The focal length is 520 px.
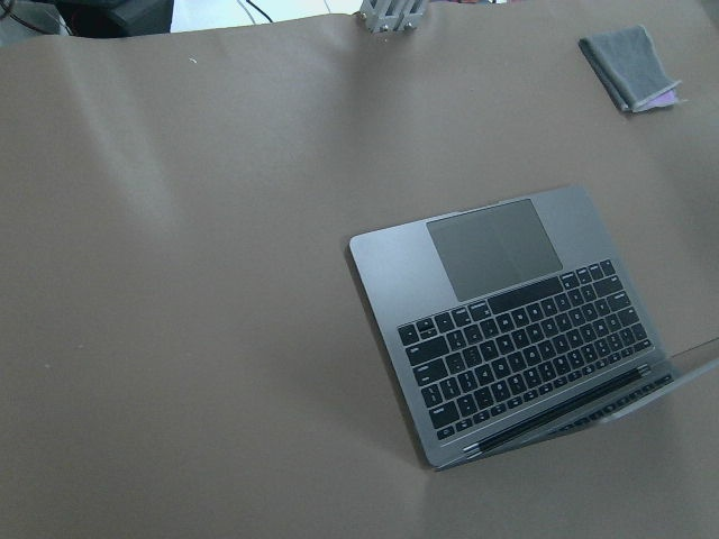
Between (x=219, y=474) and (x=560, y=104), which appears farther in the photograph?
(x=560, y=104)

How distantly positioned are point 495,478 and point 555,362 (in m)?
0.126

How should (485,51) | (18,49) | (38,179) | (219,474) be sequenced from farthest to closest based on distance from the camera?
(485,51) > (18,49) > (38,179) > (219,474)

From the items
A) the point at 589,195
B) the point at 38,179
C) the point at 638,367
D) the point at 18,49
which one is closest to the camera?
the point at 38,179

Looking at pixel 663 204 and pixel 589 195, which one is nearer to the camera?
pixel 589 195

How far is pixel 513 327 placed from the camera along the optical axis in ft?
1.633

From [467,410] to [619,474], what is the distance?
0.559 feet

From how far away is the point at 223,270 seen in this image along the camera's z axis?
0.436m

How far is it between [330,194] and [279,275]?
0.099 meters

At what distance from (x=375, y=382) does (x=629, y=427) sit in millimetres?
267

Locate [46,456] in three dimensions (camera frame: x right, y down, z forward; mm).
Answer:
(-211, 124, 350)

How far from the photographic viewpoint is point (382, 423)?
0.434m

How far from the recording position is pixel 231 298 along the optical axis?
16.93 inches

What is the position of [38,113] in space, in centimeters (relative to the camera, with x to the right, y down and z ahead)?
(-26.7, -13.2, 43.2)

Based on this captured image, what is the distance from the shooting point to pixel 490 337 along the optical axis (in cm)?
48.7

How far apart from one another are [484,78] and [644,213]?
253mm

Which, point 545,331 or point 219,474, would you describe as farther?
point 545,331

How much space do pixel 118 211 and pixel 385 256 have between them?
230 mm

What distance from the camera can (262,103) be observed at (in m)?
0.507

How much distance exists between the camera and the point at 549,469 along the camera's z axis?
1.537 ft

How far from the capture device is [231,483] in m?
0.381

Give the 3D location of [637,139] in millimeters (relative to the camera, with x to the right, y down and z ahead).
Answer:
(360, -172, 676)

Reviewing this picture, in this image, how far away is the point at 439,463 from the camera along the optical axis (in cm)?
43.1
